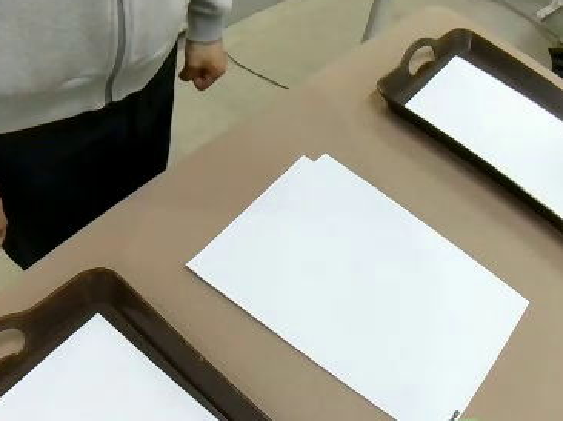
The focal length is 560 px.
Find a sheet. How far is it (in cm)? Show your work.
Position in the image: (357, 283)
Edges: (250, 205), (485, 377)
Span in pixels = sqrt((485 - 250)^2 + (377 - 205)^2) = 291 px
Physical span: about 30.4 cm
Distance from the camera = focal length * physical span / span in pixels = 560 * 30.4 / 291 = 58.5 cm
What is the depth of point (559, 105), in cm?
78.2
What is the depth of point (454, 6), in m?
2.723
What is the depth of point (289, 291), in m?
0.545
